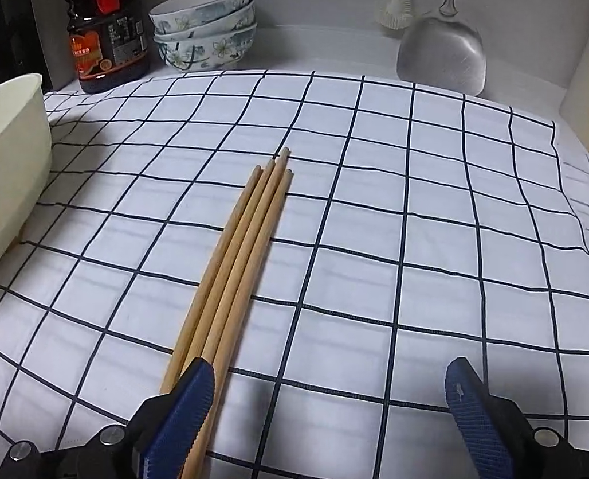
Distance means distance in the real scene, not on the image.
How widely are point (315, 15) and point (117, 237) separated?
35.5cm

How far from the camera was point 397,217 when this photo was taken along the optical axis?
208mm

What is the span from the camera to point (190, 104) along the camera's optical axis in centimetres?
30.8

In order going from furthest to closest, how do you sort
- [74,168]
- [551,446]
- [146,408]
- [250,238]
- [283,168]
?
[74,168] > [283,168] > [250,238] > [146,408] > [551,446]

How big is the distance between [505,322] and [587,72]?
0.38m

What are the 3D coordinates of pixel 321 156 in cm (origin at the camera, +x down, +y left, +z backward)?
(-6.0, -1.9, -25.1)

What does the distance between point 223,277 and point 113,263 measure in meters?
0.07

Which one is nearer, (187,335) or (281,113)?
(187,335)

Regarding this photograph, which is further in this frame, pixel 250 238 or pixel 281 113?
pixel 281 113

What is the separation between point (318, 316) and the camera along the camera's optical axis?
164mm

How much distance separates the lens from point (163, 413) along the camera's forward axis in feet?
0.26

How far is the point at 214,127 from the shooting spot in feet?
0.94

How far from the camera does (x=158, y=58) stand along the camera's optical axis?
42.3cm

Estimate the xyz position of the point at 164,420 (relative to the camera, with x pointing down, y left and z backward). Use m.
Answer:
(0.044, 0.034, -0.077)

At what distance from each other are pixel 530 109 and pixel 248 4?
0.36 metres

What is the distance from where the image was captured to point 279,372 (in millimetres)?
145

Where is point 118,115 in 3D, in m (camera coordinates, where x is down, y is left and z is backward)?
(-0.129, 0.180, -0.313)

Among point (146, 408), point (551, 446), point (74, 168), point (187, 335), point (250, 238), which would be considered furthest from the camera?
point (74, 168)

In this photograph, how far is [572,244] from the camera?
0.19m

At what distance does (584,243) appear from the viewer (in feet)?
0.62

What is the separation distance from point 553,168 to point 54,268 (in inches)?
15.47

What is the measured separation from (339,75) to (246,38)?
0.12 meters

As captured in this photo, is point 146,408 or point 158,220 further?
point 158,220
